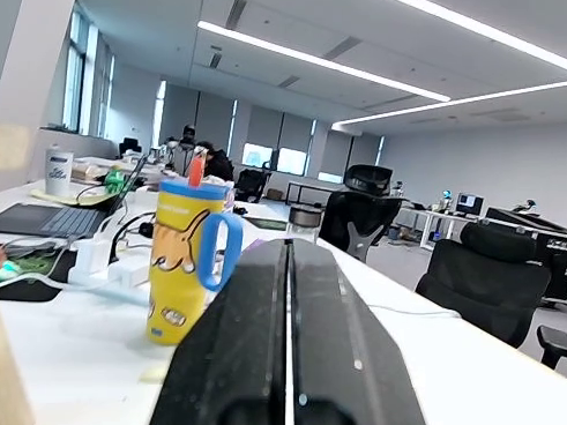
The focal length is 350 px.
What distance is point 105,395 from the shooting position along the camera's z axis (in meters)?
0.339

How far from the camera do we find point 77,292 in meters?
0.550

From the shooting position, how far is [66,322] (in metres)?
0.456

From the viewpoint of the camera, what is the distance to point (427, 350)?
1.859 feet

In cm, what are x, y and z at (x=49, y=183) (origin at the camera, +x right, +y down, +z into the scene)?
(-82.7, -10.3, 124.3)

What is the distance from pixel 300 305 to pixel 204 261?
1.259 ft

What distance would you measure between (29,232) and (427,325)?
0.854 meters

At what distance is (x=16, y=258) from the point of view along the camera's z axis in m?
0.619

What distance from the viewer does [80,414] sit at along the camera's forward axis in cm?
30.9

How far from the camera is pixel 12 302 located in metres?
0.482

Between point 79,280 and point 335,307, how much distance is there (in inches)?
24.05

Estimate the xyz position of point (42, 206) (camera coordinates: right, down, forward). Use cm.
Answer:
(-70.5, -1.8, 102.7)

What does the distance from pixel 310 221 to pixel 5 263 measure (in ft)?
1.650

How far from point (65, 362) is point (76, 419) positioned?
0.095 metres

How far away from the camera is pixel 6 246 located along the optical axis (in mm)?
658

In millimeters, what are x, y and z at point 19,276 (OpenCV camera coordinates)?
(-401, 98, 530)

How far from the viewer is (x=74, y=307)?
0.500m
